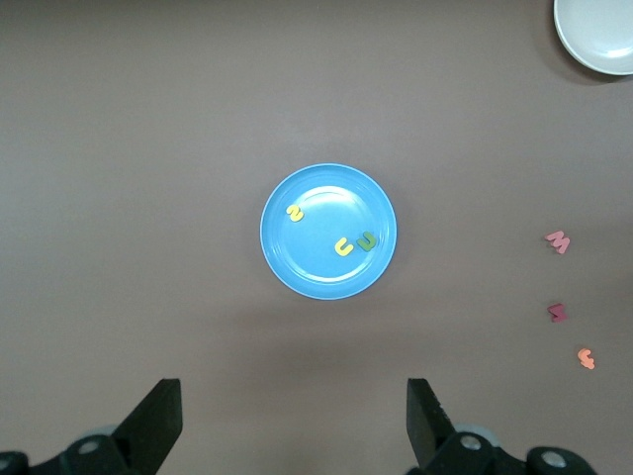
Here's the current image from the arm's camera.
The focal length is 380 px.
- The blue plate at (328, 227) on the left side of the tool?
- no
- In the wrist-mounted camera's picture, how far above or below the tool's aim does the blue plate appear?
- up 0.048 meters
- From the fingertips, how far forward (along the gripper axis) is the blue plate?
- approximately 0.414 meters
